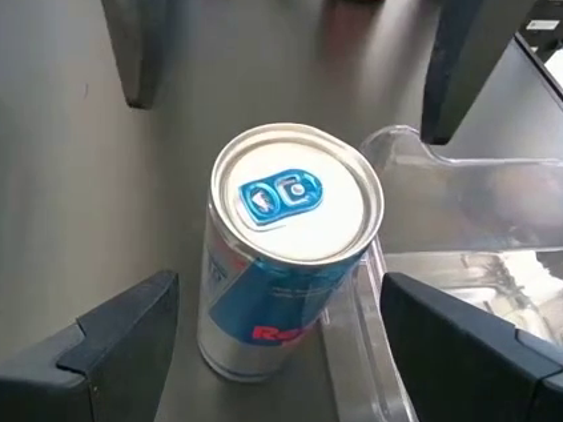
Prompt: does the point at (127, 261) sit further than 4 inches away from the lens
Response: yes

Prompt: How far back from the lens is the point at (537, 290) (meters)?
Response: 0.293 meters

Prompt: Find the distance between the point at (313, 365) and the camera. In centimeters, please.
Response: 23.6 centimeters

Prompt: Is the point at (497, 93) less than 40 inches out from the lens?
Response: yes

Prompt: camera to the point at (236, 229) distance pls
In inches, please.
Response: 4.7 inches

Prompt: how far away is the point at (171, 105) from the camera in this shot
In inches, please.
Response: 12.6 inches

